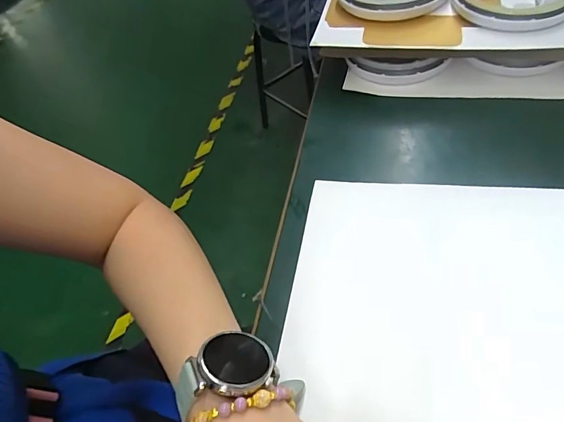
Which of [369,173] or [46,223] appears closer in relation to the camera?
[46,223]

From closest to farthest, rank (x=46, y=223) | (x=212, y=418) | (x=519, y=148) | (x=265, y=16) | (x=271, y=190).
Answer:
(x=212, y=418), (x=46, y=223), (x=519, y=148), (x=265, y=16), (x=271, y=190)

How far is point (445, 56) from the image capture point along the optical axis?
43.1 cm

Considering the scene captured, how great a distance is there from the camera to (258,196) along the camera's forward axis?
1.455 metres

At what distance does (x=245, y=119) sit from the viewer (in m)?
1.782

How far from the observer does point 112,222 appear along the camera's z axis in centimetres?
31.3

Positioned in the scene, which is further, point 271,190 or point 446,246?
point 271,190

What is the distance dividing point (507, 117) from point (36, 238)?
42.1cm

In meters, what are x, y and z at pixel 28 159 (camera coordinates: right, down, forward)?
(-0.154, -0.032, 0.284)

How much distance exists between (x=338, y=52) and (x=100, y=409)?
421mm

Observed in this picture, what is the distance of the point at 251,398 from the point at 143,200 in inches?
6.89

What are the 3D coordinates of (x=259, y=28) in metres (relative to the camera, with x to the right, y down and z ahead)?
(-0.059, -0.548, 1.263)

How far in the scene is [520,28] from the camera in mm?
394

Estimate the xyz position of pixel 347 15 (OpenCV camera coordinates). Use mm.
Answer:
(78, -229, 478)

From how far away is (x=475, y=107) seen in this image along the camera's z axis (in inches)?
16.88

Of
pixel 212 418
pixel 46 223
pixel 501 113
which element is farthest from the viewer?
pixel 501 113

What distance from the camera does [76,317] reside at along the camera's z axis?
1.253m

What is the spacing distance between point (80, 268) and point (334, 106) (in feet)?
3.355

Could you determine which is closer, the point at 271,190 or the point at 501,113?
the point at 501,113

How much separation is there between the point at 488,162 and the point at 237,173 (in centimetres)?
125.4

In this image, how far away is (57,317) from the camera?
1.241 meters

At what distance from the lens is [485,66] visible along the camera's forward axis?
1.427 feet

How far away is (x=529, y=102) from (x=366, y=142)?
0.596 feet
